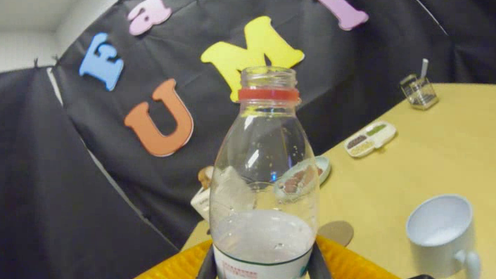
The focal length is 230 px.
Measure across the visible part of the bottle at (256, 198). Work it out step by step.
Physical size ≈ 5.1 cm
Opposite edges: (209, 197), (317, 201)
Size in the image = √((317 - 209)² + (201 - 197)²) = 108 px
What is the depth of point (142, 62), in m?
0.891
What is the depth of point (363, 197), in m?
0.409
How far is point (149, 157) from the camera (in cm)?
92.9
